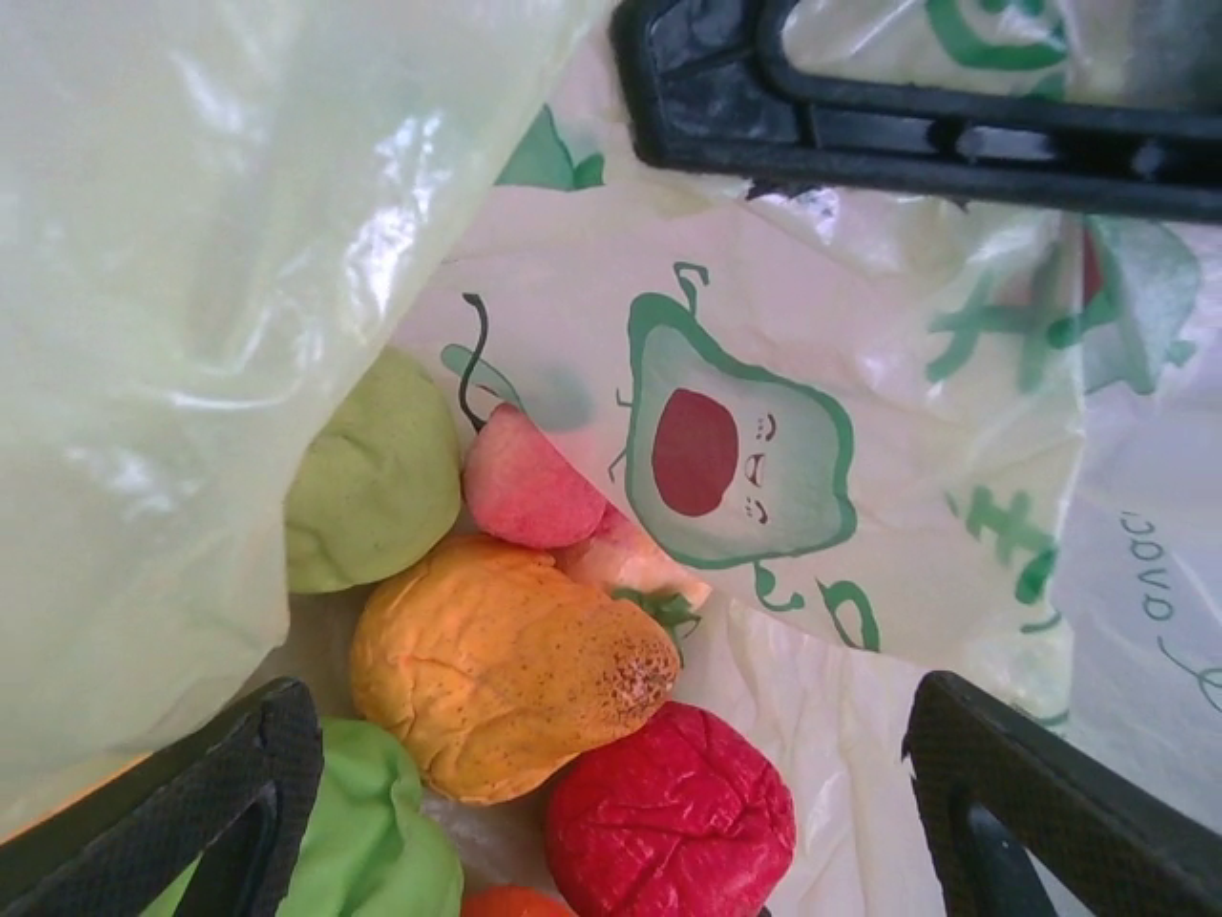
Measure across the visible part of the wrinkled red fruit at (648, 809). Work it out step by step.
Actual span ≈ 6.6 cm
Edges: (548, 809), (793, 809)
Span in pixels = 793 − 548 = 245 px
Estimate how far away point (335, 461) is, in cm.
17.6
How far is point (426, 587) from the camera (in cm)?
17.9
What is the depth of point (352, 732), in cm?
15.9
